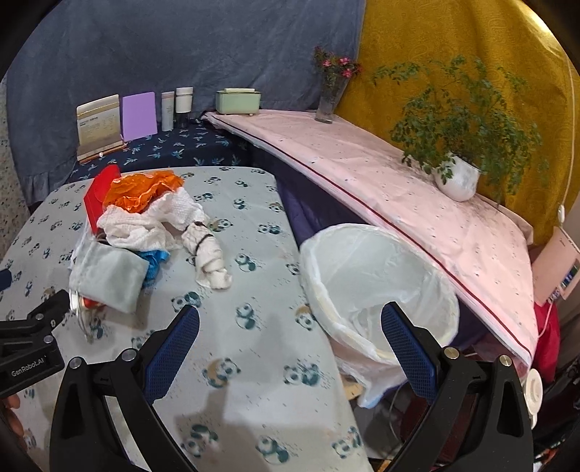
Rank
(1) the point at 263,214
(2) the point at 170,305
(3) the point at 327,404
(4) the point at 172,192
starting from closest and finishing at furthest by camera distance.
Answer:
(3) the point at 327,404 < (2) the point at 170,305 < (4) the point at 172,192 < (1) the point at 263,214

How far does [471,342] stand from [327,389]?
0.52 m

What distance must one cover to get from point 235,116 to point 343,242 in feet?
2.56

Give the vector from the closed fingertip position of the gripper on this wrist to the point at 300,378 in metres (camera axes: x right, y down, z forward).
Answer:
(0.008, 0.096, 0.063)

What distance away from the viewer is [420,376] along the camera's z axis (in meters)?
0.06

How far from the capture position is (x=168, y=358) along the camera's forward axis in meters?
0.07

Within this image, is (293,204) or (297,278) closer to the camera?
(297,278)

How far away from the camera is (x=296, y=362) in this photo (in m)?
0.21

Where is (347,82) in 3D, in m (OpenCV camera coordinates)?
(0.301, -0.867, 0.951)

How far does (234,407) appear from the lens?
0.16m

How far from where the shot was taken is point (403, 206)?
43.6 centimetres

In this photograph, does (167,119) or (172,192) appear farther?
(167,119)

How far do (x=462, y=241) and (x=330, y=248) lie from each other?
0.32m

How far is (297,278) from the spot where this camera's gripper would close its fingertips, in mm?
162

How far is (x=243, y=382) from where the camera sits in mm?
182

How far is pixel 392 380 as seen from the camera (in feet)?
0.77

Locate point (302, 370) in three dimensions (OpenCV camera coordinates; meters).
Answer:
(0.011, 0.126, 0.200)

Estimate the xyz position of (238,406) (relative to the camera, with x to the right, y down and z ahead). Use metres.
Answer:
(-0.049, 0.148, 0.163)

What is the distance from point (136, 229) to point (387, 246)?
15.93 inches

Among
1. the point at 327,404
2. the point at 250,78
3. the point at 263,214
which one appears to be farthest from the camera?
the point at 250,78

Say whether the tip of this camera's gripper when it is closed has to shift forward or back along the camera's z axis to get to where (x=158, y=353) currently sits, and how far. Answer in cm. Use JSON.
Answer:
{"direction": "back", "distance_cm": 6.3}

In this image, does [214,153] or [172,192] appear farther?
[214,153]

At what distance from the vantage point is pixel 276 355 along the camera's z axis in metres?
0.21

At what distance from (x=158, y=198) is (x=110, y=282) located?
12.6 cm

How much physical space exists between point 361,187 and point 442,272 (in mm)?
234

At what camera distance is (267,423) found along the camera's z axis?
15.4 centimetres

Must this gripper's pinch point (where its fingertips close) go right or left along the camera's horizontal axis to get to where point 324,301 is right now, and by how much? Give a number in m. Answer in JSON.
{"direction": "right", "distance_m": 0.037}
